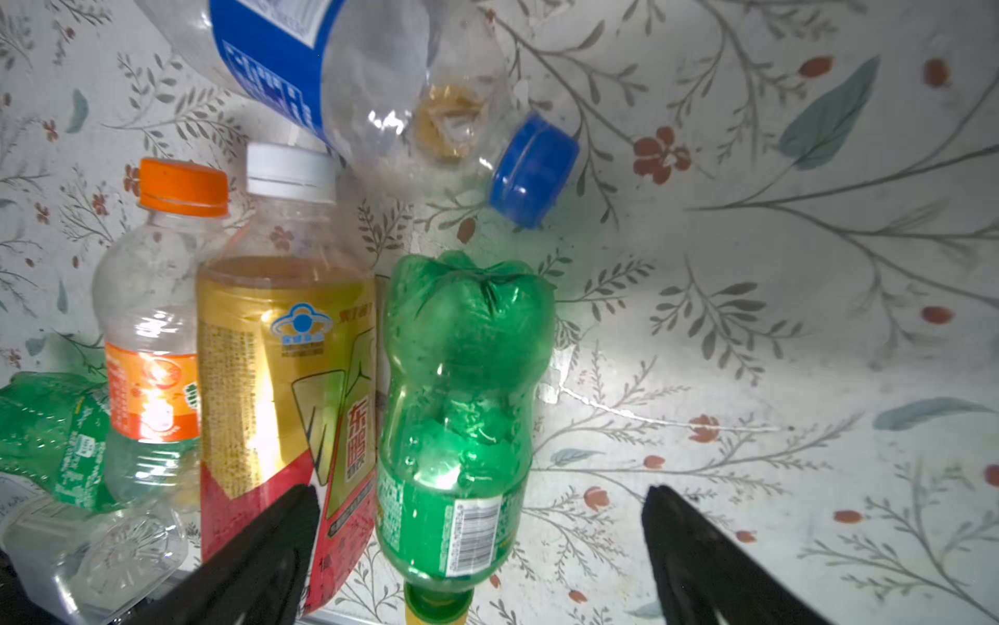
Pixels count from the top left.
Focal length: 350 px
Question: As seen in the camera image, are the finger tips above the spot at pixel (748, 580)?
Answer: yes

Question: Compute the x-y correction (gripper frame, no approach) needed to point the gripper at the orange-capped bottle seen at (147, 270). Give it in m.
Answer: left: 0.143 m, up: 0.035 m

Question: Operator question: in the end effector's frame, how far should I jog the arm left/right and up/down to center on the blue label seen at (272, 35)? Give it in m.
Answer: left: 0.061 m, up: 0.108 m

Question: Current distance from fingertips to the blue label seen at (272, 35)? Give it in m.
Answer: approx. 0.137 m

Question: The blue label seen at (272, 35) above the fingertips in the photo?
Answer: yes

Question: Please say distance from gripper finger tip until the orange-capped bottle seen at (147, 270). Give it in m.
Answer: approx. 0.165 m

